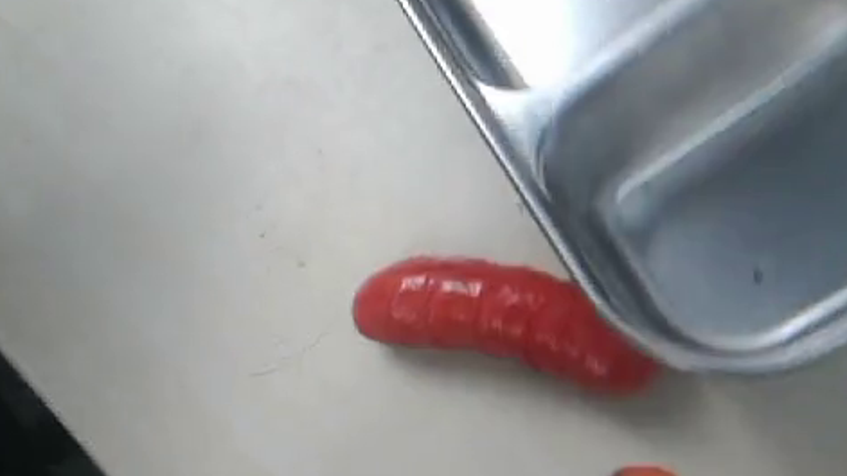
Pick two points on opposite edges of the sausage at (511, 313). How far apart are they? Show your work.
True size ≈ 2.7 cm
Edge pixels: (501, 357), (522, 266)
Apparent size = √((522 - 501)² + (357 - 266)²) = 93 px
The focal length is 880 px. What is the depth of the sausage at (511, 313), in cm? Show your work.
Depth = focal length · true size / apparent size = 880 · 2.7 / 93 = 25.5 cm
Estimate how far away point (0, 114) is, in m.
0.377
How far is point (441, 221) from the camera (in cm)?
29.2
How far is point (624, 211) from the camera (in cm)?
27.1
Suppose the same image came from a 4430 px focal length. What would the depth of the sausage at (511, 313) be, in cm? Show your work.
Depth = focal length · true size / apparent size = 4430 · 2.7 / 93 = 128.6 cm
